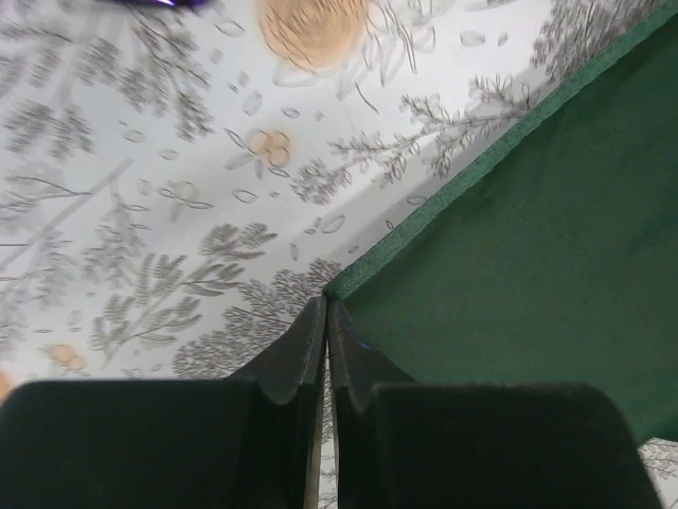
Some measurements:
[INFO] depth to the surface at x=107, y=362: 20.3cm
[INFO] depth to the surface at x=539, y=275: 16.4cm
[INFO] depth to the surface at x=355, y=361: 8.9cm
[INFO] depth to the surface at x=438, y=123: 16.2cm
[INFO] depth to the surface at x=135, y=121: 16.3cm
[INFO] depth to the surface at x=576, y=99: 15.3cm
